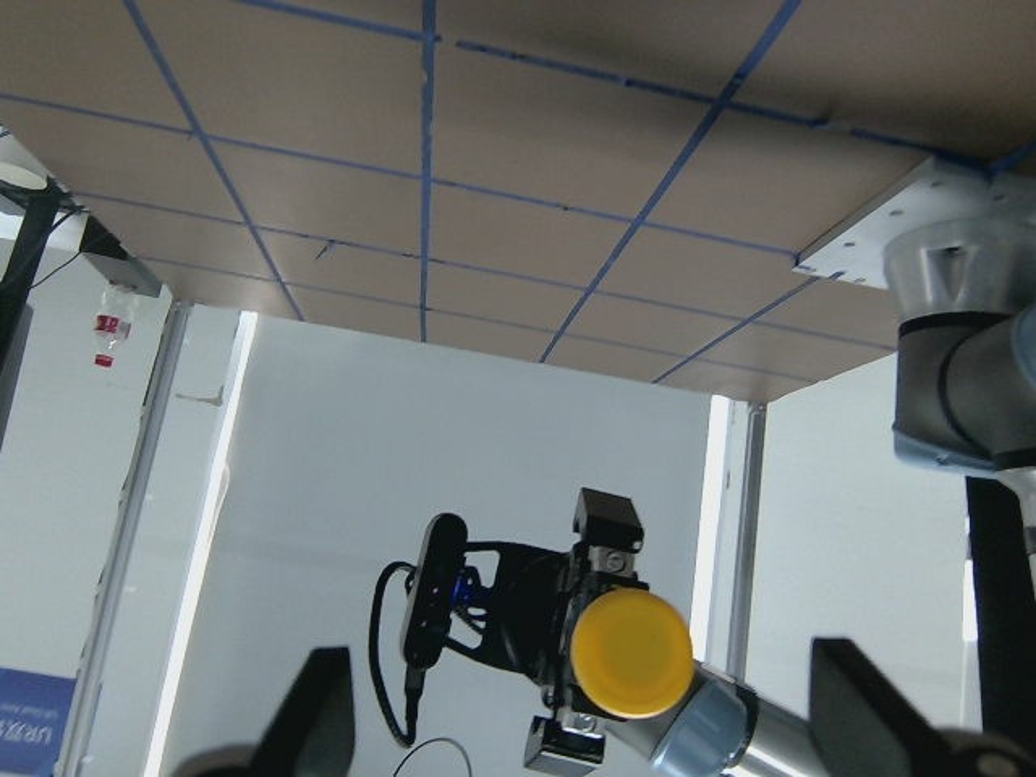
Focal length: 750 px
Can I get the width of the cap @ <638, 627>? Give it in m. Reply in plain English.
0.038 meters or so.
